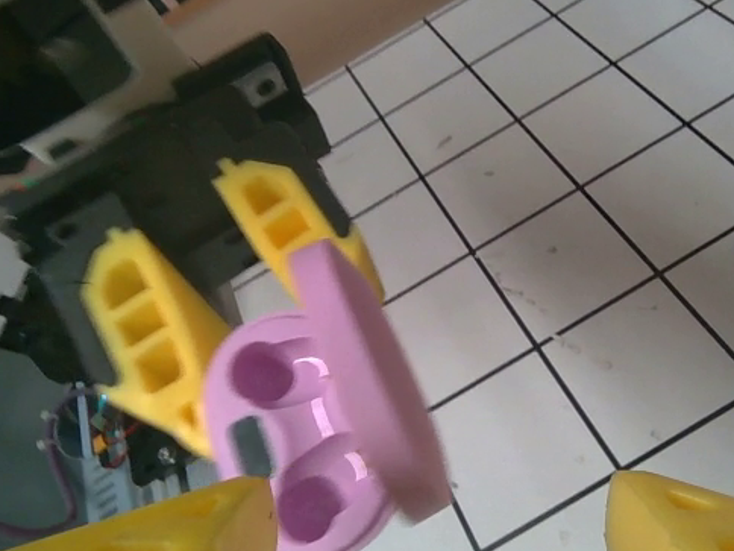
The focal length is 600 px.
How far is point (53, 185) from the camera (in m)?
0.16
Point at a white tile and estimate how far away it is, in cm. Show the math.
Location: (513, 430)
Opposite edges: (475, 387), (548, 509)
Apparent size = √((548 - 475)² + (509 - 387)²) = 142 px
True size ≈ 9.3 cm
Depth = focal length × true size / apparent size = 600 × 9.3 / 142 = 39.3 cm
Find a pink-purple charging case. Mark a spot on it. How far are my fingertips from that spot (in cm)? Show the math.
Where the fingertips would meet: at (440, 506), depth ≈ 9.3 cm
Pink-purple charging case: at (314, 404), depth ≈ 13.8 cm
Ahead = object depth - fingertip depth = 13.8 - 9.3 = 4.5 cm
Right of the fingertips ≈ -2.8 cm
Down from the fingertips ≈ -0.7 cm
Straight-line distance = √(ahead² + right² + down²) = √(4.5² + (-2.8)² + (-0.7)²) = 5.3 cm
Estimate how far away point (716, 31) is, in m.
0.52
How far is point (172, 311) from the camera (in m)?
0.15
